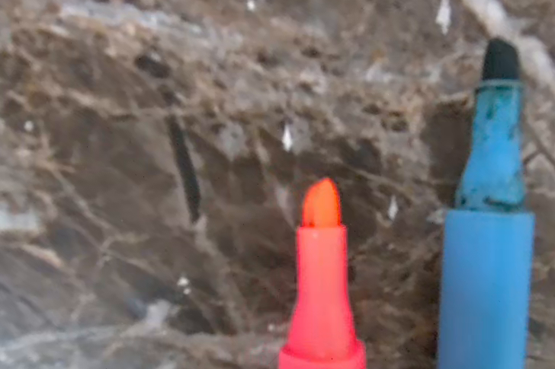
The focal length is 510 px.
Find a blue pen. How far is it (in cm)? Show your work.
Pixel: (488, 221)
Edge pixels: (437, 338), (525, 343)
Apparent size = sqrt((525 - 437)**2 + (343 - 338)**2) = 88 px
True size ~ 1.4 cm
Distance = focal length * true size / apparent size = 510 * 1.4 / 88 = 8.1 cm
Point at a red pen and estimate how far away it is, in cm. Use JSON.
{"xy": [320, 361], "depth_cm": 8.1}
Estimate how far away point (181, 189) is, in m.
0.087
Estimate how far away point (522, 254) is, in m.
0.083
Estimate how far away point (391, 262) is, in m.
0.094
